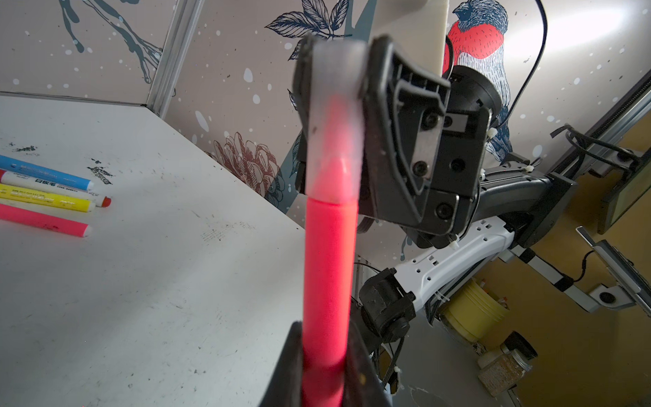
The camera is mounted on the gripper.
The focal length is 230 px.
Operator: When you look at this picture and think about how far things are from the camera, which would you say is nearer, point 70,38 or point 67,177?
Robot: point 67,177
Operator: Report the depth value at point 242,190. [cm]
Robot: 63.0
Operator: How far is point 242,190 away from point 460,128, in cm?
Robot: 58.7
